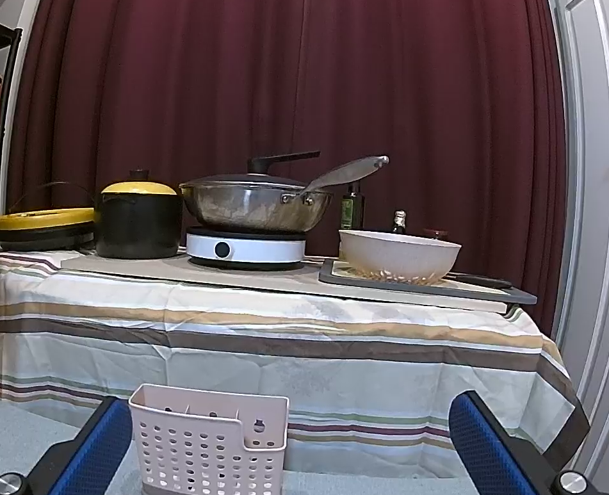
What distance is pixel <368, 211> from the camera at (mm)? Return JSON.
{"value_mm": 1072}
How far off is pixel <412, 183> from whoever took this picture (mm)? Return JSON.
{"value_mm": 1079}
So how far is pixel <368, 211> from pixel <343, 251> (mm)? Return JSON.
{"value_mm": 359}
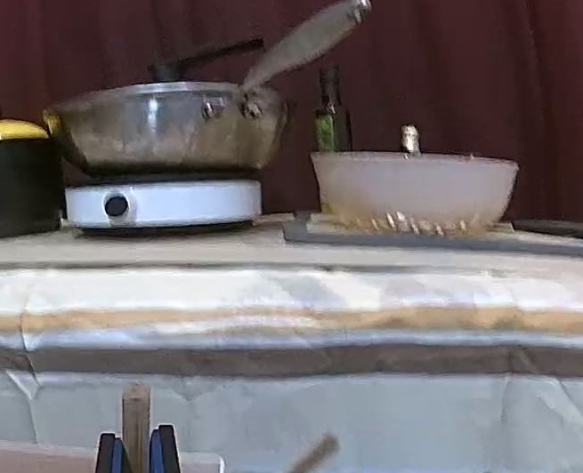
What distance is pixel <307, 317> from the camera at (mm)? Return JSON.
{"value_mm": 451}
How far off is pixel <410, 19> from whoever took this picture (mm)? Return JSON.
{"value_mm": 921}
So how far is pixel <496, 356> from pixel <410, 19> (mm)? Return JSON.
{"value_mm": 687}
